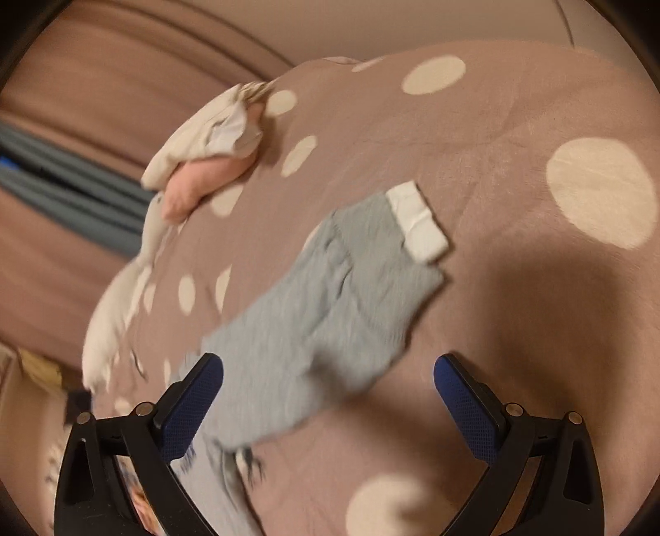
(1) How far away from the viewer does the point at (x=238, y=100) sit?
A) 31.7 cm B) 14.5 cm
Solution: A)
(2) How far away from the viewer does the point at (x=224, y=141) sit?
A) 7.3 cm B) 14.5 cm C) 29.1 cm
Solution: C)
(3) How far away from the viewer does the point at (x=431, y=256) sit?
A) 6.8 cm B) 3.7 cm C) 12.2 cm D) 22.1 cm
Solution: C)
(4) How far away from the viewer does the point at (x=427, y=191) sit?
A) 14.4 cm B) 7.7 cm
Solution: A)
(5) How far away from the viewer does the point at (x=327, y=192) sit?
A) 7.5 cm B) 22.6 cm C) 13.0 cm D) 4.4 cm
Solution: B)
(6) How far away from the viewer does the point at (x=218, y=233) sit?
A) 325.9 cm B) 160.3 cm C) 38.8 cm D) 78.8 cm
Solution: C)
